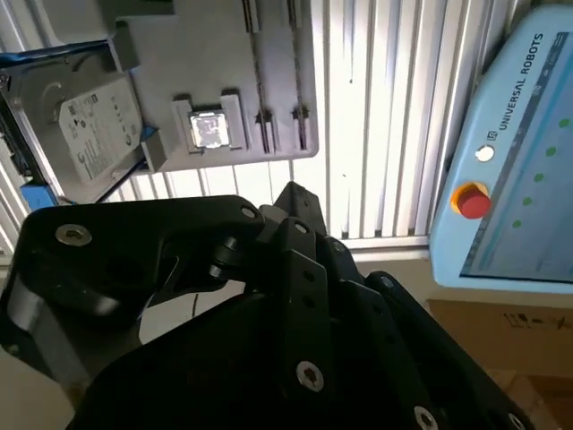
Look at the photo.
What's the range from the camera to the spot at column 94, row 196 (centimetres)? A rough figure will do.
27 centimetres
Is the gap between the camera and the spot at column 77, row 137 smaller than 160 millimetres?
No
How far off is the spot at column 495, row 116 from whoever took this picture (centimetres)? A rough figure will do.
32 centimetres
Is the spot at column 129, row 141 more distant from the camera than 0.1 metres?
Yes
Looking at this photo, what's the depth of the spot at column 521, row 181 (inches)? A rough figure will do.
14 inches
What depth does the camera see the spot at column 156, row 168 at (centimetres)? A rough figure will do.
34 centimetres
